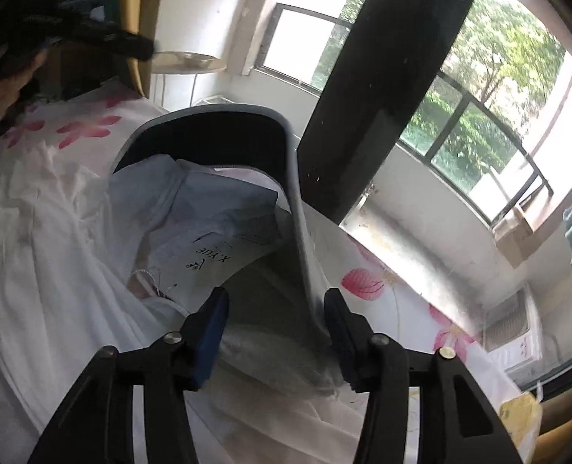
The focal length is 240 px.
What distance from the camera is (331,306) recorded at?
10.5 cm

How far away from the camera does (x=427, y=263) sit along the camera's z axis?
151.2 centimetres

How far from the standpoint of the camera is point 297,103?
5.092 ft

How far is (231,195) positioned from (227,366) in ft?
0.464

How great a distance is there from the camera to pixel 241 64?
1.474 m

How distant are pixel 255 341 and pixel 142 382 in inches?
3.30

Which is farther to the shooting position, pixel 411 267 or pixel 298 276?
pixel 411 267

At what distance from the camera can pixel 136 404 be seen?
0.282 feet

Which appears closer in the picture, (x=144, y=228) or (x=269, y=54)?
(x=144, y=228)

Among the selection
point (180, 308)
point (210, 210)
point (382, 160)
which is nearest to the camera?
point (180, 308)

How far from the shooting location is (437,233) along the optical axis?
1.497m

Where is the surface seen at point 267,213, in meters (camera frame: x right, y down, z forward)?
(-0.016, -0.016, 0.204)

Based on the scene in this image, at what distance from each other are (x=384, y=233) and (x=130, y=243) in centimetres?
159.0

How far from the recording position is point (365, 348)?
0.075m

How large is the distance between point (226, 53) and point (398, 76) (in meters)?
1.817

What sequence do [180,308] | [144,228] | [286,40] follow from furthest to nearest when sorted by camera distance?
[286,40]
[144,228]
[180,308]

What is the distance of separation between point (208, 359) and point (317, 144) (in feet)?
0.868

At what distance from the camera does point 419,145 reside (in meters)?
1.355

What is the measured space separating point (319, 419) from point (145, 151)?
263mm

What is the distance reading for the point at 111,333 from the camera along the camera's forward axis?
0.107 m

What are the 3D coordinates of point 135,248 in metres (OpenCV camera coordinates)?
(-0.109, 0.011, 0.147)

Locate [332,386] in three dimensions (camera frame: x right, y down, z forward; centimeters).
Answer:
(3.3, 10.5, 13.5)

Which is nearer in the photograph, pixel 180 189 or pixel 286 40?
pixel 180 189
